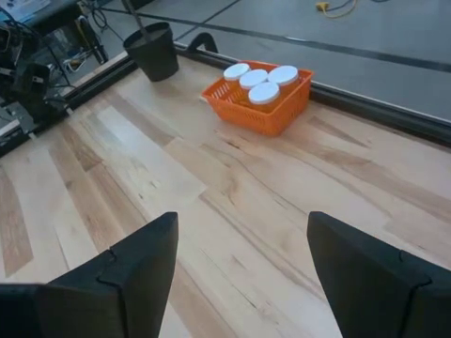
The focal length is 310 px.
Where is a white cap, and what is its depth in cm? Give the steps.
Pixel: (256, 76)
Edge pixels: (240, 85), (266, 72)
Apparent span = √((266 - 240)² + (85 - 72)²) = 29 px
Real span ≈ 4.5 cm
Depth = focal length × real span / apparent span = 310 × 4.5 / 29 = 48.1 cm
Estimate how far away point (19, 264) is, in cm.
46.1
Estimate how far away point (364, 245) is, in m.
0.077
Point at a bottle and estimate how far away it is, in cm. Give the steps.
Pixel: (264, 94)
Edge pixels: (248, 97), (278, 97)
Apparent span = 278 - 248 = 30 px
Real span ≈ 4.2 cm
Depth = focal length × real span / apparent span = 310 × 4.2 / 30 = 43.4 cm
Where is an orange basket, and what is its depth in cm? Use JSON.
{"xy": [268, 123], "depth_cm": 44.4}
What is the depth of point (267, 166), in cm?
43.3
